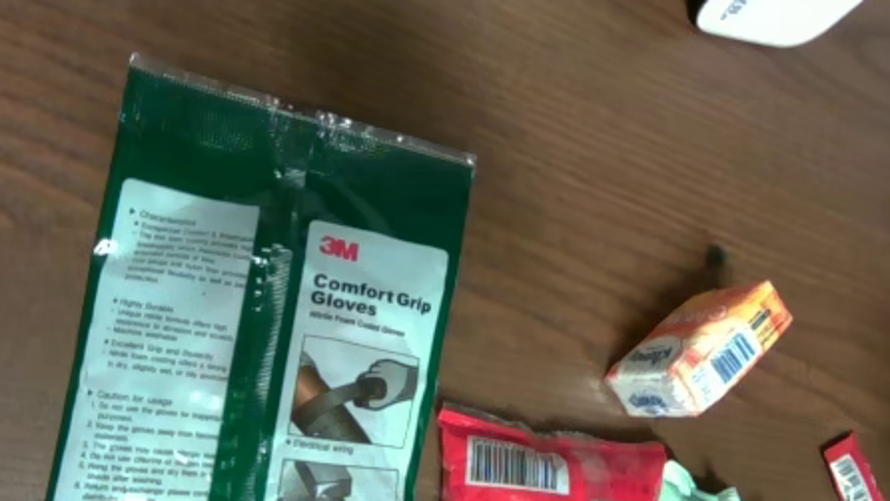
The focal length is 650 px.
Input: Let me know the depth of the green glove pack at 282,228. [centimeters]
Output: Approximately 25.5 centimeters
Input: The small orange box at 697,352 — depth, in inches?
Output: Approximately 10.9 inches
